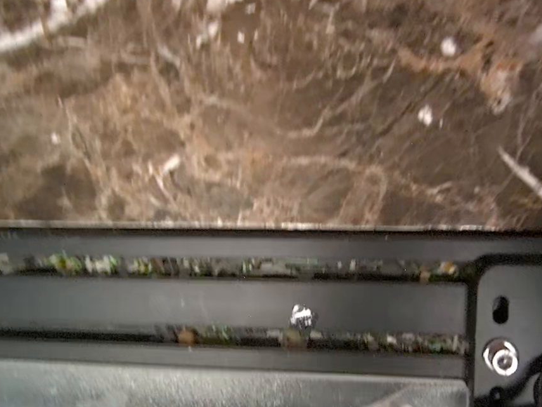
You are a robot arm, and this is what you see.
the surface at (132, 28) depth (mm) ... 203
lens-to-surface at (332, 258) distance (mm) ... 185
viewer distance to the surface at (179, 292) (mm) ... 201
